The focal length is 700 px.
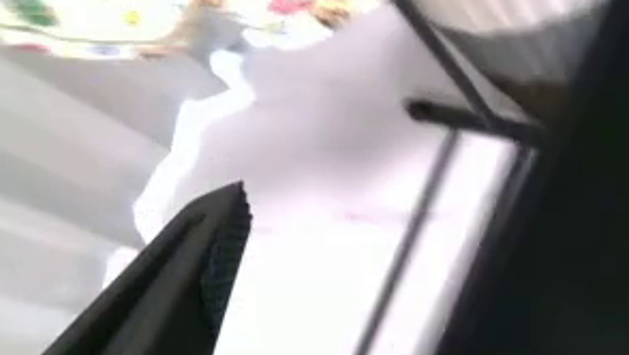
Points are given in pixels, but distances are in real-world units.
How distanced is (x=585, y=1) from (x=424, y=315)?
24.25 inches

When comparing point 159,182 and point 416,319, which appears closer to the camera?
point 416,319

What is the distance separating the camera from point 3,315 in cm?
155.0

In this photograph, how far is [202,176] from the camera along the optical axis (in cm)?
170.0

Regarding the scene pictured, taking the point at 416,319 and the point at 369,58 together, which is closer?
the point at 416,319

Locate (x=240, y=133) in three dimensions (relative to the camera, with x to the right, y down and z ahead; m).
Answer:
(-0.163, -0.098, 1.688)

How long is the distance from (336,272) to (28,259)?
0.652 metres

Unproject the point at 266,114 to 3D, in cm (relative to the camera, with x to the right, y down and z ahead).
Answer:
(-10.3, -14.2, 166.6)

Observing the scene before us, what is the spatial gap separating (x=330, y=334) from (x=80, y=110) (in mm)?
711

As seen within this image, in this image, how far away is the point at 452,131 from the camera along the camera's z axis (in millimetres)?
1370

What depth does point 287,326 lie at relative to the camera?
4.624 feet

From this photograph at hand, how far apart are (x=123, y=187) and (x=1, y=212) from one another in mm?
267

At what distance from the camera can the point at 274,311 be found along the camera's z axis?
1441 millimetres

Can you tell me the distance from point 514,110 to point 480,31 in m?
0.309

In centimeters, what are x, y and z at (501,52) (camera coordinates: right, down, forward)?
(29.1, -19.5, 105.9)

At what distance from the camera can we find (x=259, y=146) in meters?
1.641

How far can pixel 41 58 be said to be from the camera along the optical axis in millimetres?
1480

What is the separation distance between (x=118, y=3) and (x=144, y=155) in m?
0.931

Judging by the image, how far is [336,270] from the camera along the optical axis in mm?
1395

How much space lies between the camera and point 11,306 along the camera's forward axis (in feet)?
5.124
